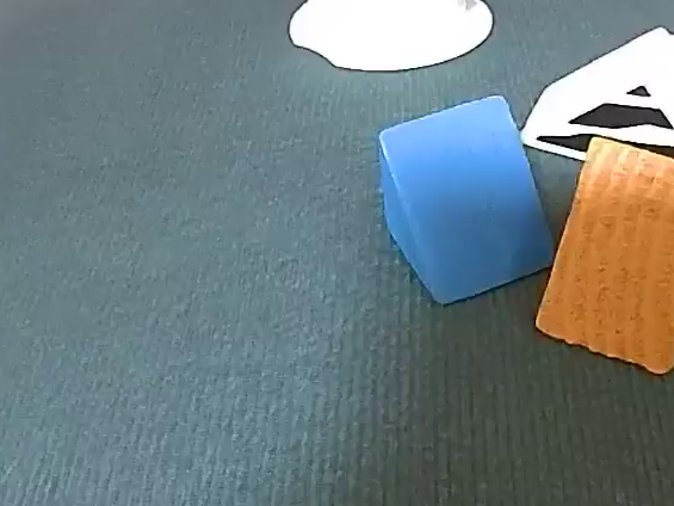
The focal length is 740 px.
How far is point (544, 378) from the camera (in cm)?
13.9
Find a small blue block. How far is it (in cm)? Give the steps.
Position in the image: (465, 215)
Endpoints: (432, 114), (488, 289)
Size in pixels = √((488 − 432)² + (289 − 114)²) = 184 px
Actual size ≈ 3.8 cm
Depth = focal length × actual size ÷ size in pixels = 740 × 3.8 ÷ 184 = 15.3 cm
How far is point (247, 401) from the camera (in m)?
0.136
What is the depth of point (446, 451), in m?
0.130
